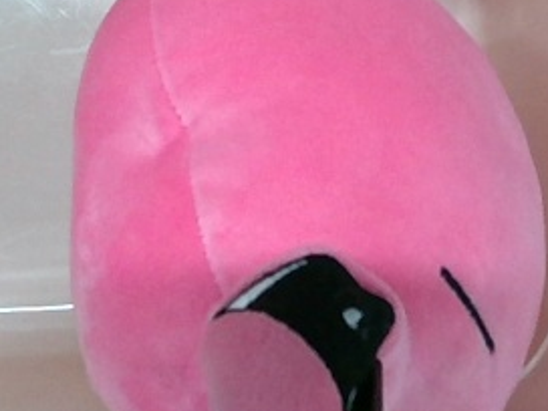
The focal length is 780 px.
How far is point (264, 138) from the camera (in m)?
0.18
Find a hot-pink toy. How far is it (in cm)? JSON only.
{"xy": [309, 204], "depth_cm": 17.7}
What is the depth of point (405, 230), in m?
0.18
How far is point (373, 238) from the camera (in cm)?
17.5
